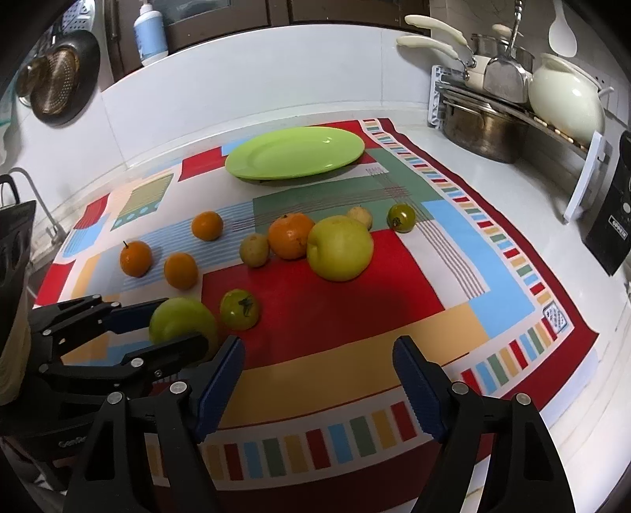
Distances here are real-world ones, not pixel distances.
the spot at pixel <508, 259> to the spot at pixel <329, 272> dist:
0.190 meters
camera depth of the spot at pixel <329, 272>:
0.174 meters
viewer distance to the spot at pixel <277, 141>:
0.396 meters
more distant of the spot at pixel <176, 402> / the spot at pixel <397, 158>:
the spot at pixel <397, 158>
